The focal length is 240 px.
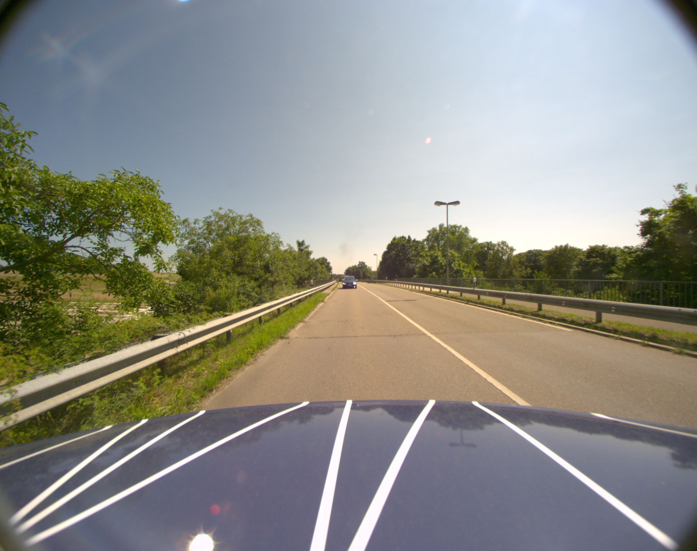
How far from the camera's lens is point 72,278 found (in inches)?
200

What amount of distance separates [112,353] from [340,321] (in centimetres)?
678

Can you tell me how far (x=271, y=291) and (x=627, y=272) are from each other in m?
17.4

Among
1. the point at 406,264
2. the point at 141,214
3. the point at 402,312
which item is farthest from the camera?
the point at 406,264

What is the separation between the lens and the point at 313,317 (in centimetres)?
1009

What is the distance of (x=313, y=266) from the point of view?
30.5 m

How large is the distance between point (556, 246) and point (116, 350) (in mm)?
87589

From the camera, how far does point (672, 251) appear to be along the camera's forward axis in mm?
9221

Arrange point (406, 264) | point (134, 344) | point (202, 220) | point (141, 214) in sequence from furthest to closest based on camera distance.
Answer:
point (406, 264) > point (202, 220) > point (141, 214) > point (134, 344)

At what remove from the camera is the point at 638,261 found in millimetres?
10182

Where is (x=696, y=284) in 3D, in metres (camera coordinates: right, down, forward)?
(10.81, 0.20, 7.63)

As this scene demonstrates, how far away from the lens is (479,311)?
8.83m

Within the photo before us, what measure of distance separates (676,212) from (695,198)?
96 centimetres

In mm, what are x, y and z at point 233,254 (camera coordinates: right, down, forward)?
(-7401, -1504, 15540)

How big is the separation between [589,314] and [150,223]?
10.8 metres

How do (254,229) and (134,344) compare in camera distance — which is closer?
(134,344)

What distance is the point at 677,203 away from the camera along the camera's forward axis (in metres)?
8.90

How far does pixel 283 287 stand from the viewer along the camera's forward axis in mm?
15591

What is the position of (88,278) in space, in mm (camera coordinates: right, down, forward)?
(-5228, 12, 4889)

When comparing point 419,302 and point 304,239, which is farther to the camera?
point 304,239

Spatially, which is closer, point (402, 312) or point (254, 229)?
point (402, 312)

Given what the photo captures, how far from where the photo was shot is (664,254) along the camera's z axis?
10.0 m

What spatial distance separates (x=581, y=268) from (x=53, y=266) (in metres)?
59.1
